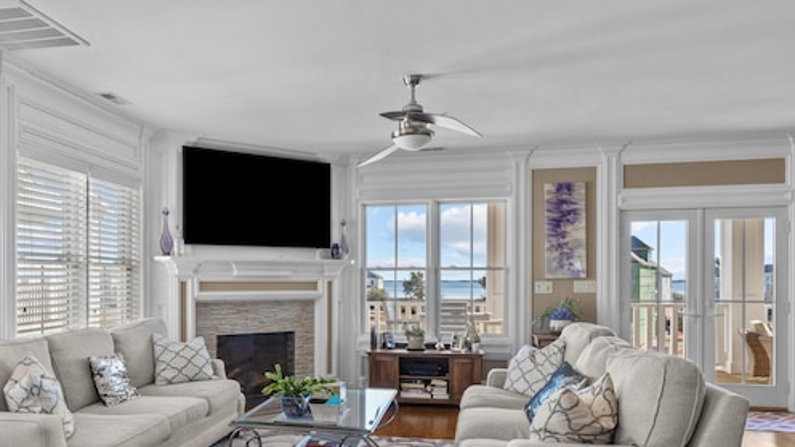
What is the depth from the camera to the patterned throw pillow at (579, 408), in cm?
256.4
